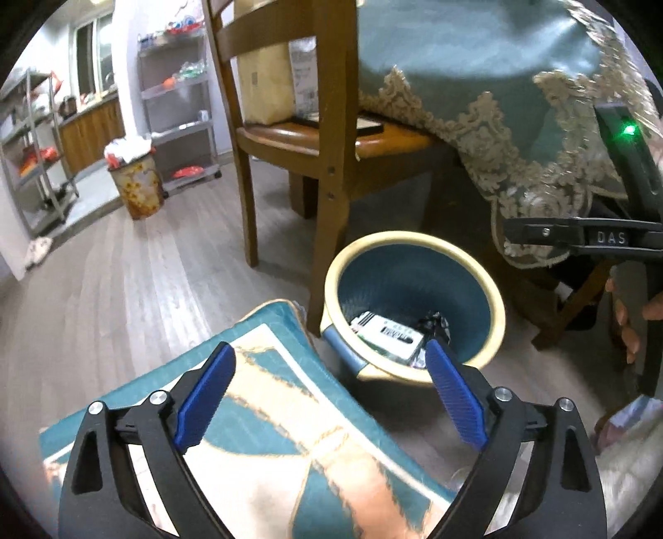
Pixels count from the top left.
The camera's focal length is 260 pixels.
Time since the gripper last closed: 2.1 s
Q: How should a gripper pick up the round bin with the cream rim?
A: Pinch its rim gently and keep it upright.
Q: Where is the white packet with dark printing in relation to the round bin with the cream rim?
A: The packet is inside the round bin.
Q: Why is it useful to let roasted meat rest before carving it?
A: Resting helps the meat keep more of its juices when it is cut.
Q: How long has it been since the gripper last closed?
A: 2.1 s
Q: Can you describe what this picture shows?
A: A gripper with blue pads reaches into a home with a grey wood-look floor, where a wooden chair, a table with a lace-trimmed teal cloth, a round bin and a teal and cream cushion or cloth can be seen, with metal shelves in the background.
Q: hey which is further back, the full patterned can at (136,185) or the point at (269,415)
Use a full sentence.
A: Comparing the full patterned can at (136,185) with the point at (269,415), the object at greater depth is the full patterned can.
